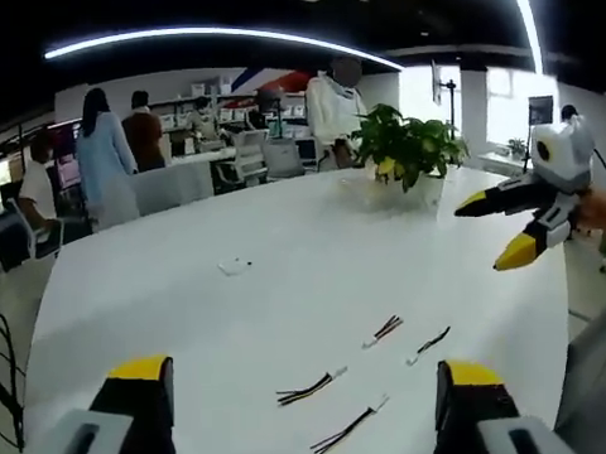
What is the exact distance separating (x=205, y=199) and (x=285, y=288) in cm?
73.8

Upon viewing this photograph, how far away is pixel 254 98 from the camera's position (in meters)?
5.522

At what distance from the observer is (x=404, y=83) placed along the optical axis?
5.444m

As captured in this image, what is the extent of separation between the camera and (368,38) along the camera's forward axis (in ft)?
14.056

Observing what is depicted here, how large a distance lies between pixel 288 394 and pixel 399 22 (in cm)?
511.7

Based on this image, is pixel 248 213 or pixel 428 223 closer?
pixel 428 223

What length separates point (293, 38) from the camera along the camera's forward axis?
151.04 inches

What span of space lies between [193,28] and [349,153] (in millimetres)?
3500

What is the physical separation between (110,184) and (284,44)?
18.095 ft

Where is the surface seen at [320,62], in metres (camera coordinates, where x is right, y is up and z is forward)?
(0.393, 4.114, 5.718)

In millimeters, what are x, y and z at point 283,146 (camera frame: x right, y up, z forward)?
(-220, 892, 2870)

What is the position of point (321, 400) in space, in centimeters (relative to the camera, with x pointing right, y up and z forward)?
(1.9, -18.9, 24.6)

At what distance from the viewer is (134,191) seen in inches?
36.15

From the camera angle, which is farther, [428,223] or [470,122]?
[470,122]

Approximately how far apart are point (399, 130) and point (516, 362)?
686 mm

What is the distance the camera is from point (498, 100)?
12.846 feet

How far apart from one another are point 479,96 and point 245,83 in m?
5.214

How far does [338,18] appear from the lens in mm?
3487

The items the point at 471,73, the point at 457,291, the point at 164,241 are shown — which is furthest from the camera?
the point at 471,73

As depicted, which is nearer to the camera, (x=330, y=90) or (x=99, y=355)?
(x=99, y=355)

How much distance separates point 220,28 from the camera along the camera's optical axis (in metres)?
3.114

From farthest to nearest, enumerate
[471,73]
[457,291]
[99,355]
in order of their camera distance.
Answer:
[471,73] → [457,291] → [99,355]

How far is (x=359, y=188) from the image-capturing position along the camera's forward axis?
839mm
